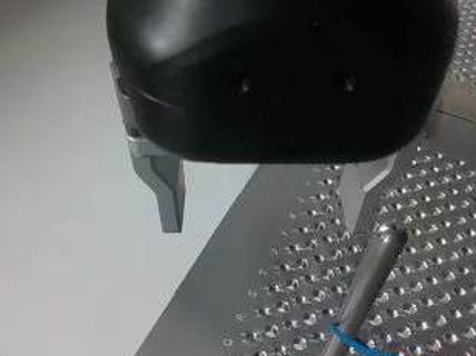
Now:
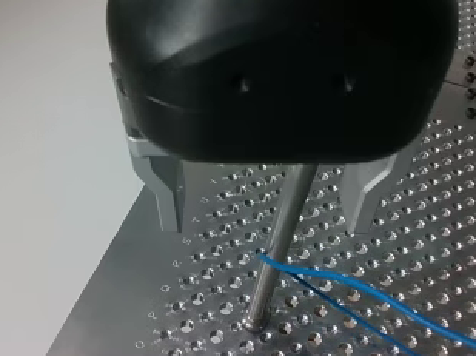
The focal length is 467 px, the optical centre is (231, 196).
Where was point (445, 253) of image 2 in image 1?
out of view
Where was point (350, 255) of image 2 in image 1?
[426, 325]
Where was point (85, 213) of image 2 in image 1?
[155, 255]
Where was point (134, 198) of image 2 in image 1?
[203, 243]
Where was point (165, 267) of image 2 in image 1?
[229, 318]
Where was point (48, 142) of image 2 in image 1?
[126, 182]
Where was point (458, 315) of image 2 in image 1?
out of view
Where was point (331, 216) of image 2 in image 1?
[407, 281]
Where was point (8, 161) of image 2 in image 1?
[89, 198]
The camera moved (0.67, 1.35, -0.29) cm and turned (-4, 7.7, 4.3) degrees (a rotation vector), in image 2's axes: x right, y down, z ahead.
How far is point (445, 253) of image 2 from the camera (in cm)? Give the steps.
Match in image 1: out of view, so can't triangulate
Depth by eye: about 35.8 cm
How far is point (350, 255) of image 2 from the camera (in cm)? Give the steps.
Match in image 1: (426, 325)
Lens distortion: small
Corrected for the turn = (426, 325) rotated by (4, -7.7, -4.3) degrees = (361, 274)
Parallax in y = 274 - 255 = 19 px
Pixels from centre = 274 - 196 = 78 px
Depth = (focal length * move down - pixels from centre * move ahead) / parallax = (467 * 1.35 - 78 * (-0.29)) / 19 = (630.45 - (-22.62)) / 19 = 653.07 / 19 = 34.4 cm
